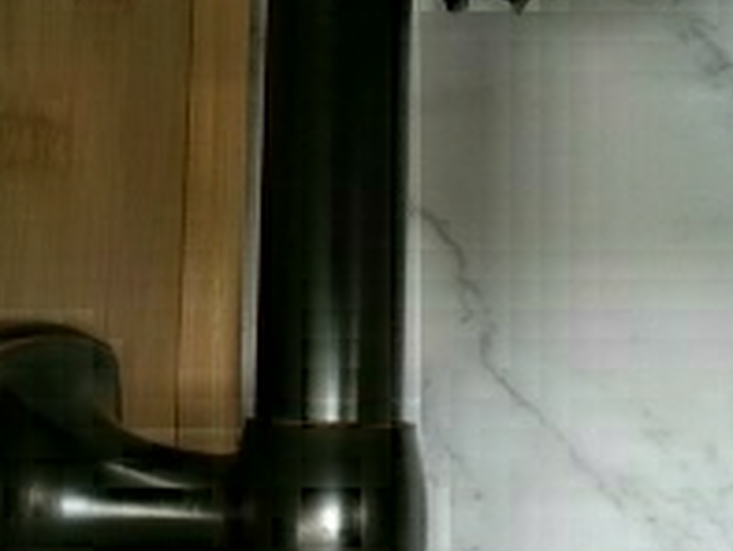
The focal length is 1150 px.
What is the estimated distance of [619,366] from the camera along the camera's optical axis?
0.207 meters

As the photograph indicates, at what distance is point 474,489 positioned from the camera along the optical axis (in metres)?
0.215

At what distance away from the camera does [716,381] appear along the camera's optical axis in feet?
0.666

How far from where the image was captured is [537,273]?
8.32 inches

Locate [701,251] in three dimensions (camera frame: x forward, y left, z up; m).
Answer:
(0.204, -0.057, 0.004)

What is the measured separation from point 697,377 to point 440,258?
1.90 inches

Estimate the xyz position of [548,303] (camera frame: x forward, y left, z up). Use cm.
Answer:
(21.1, -3.2, -0.5)

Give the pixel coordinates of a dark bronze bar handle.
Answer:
(333, 240)

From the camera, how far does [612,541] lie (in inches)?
8.23

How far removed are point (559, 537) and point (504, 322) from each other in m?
0.039

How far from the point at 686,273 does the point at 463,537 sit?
0.062 metres

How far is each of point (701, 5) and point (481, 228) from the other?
0.178 feet

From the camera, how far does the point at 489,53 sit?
215mm

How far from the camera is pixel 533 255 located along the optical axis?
212 millimetres

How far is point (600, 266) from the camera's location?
0.684ft
